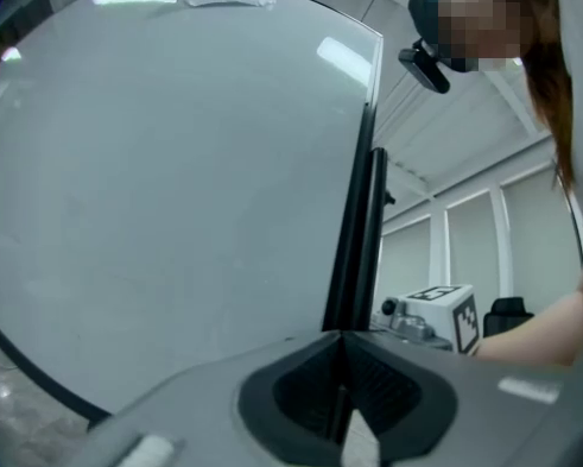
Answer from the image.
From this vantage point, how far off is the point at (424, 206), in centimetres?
It's 234.6 centimetres away.

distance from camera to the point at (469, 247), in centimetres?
Approximately 147.7 centimetres.

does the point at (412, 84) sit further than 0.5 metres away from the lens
Yep

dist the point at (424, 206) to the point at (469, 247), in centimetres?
Straight line: 107.1 centimetres.

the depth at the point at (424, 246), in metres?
2.224 metres from the camera.

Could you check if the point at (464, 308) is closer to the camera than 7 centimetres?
Nope

